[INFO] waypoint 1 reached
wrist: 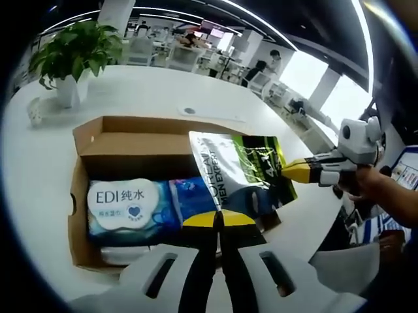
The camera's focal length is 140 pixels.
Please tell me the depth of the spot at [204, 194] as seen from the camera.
The depth is 20.9 centimetres.

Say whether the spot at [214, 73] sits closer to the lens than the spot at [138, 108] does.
no

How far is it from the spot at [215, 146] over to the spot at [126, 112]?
Estimated: 34.5 centimetres.

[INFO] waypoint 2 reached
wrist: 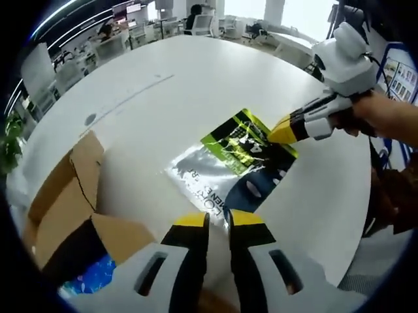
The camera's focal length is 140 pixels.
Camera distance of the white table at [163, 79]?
Roughly 30.2 centimetres from the viewpoint.

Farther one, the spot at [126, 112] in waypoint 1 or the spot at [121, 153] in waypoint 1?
The spot at [126, 112] in waypoint 1, it's more distant.

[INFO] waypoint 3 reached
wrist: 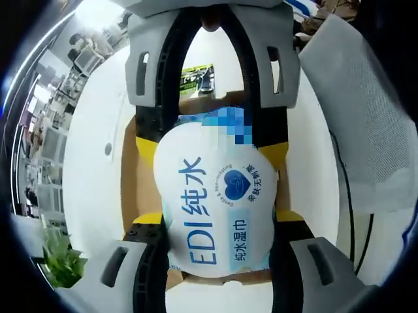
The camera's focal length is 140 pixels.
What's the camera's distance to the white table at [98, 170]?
It's 33.2 centimetres away.

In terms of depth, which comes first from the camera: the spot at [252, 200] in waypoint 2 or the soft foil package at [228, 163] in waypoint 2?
The spot at [252, 200] in waypoint 2 is closer to the camera.

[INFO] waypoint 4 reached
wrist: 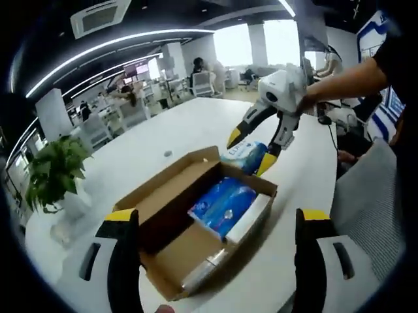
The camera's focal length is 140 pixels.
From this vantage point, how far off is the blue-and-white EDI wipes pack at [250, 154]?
38.2 centimetres or so.

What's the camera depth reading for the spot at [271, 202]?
I'd say 26.6 centimetres.

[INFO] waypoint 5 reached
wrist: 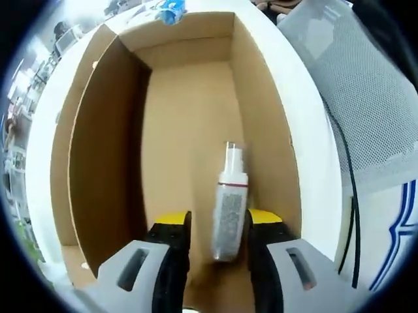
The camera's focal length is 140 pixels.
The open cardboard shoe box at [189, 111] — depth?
Maybe 16.5 centimetres.

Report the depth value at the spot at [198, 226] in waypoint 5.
That's 13.7 centimetres.

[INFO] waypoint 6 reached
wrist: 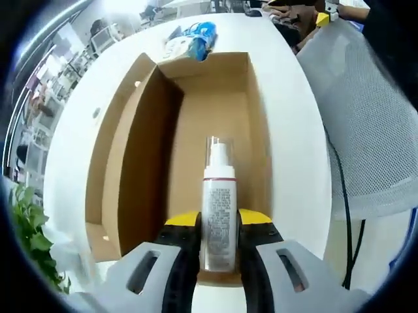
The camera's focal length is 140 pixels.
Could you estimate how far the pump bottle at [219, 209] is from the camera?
10.0 centimetres, roughly.

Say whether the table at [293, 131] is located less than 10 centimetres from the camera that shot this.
no

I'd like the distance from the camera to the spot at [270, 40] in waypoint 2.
About 296.1 centimetres from the camera.

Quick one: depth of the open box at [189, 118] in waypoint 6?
24.5 centimetres.

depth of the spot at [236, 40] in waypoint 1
About 275.9 centimetres.

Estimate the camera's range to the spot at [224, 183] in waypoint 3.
Close to 7.2 centimetres.

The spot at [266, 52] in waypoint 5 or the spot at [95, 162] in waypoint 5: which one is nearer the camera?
I'd say the spot at [95, 162] in waypoint 5.

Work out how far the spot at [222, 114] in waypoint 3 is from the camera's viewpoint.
Roughly 8.1 centimetres.

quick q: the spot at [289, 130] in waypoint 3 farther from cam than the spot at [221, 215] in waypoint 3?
yes

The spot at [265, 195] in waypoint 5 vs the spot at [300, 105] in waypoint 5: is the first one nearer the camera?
yes

